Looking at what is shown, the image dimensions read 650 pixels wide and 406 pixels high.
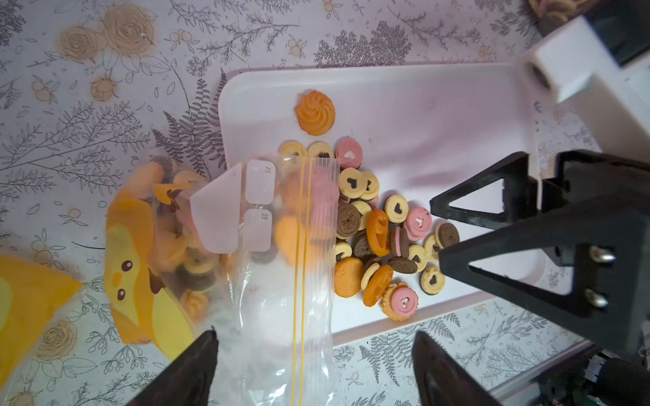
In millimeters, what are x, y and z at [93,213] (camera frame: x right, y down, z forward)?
(-199, 2, 202)

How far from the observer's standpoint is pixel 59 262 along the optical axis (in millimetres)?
197

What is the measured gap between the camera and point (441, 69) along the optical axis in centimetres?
27.2

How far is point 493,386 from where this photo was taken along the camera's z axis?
0.970 ft

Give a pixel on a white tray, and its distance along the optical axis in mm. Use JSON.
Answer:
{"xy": [439, 116], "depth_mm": 271}

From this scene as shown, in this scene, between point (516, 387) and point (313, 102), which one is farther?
point (516, 387)

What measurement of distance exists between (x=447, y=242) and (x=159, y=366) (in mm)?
317

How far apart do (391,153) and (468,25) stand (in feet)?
0.618

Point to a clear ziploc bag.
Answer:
(246, 246)

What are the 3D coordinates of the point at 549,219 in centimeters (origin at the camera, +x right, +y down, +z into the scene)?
(10.0, 0.3, 9.7)

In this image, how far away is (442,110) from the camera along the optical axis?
272 millimetres

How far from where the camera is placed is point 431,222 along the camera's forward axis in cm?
25.5

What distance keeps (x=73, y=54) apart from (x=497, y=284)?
0.356 meters

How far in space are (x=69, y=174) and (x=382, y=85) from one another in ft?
1.025

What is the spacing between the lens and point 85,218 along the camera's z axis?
20.1 cm

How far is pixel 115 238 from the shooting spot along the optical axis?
0.168 metres

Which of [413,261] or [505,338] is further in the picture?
[505,338]

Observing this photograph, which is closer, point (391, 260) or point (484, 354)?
point (391, 260)

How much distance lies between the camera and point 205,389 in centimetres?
8.3

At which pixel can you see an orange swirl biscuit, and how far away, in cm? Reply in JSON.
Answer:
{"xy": [315, 112], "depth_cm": 22.9}
